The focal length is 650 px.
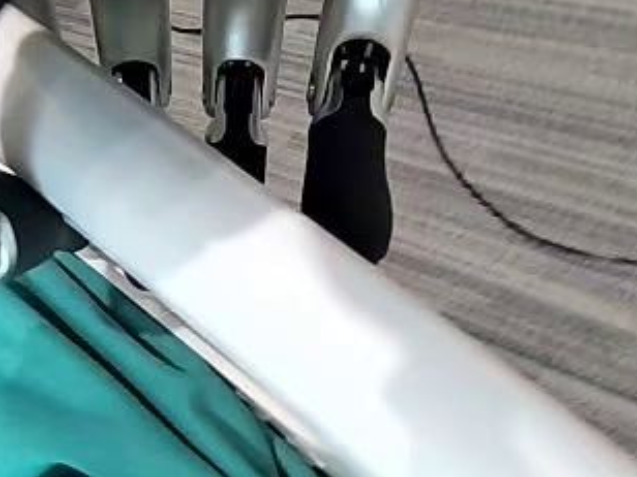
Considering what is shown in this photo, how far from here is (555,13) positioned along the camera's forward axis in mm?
862

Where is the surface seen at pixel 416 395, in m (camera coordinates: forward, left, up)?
(0.088, -0.012, -0.020)

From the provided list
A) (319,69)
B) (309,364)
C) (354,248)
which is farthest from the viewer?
(319,69)

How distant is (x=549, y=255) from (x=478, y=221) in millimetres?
78

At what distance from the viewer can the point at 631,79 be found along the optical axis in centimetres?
81.2

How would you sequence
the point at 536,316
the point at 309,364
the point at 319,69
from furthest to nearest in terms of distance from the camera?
the point at 536,316 → the point at 319,69 → the point at 309,364

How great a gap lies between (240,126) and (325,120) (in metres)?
0.03

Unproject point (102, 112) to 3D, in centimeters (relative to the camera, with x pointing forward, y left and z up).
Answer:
(9.9, 3.4, 2.0)

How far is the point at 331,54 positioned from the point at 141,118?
0.156 feet

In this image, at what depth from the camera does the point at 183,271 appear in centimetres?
9.4

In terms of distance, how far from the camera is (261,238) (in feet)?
0.30

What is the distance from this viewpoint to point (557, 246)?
0.75 meters

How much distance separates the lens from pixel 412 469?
0.09 m

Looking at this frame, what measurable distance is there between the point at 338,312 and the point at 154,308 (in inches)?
1.70

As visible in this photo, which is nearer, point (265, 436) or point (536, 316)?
point (265, 436)

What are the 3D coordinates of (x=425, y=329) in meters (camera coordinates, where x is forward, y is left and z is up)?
(0.092, -0.014, -0.012)

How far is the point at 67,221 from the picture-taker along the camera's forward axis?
0.341ft

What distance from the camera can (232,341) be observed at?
0.305 feet

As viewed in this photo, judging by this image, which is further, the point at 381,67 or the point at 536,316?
the point at 536,316

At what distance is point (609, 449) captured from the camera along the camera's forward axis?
0.295ft

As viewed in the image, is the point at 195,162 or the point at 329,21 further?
the point at 329,21

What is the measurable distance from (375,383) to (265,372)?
0.050ft

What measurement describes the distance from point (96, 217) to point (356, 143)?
52 millimetres
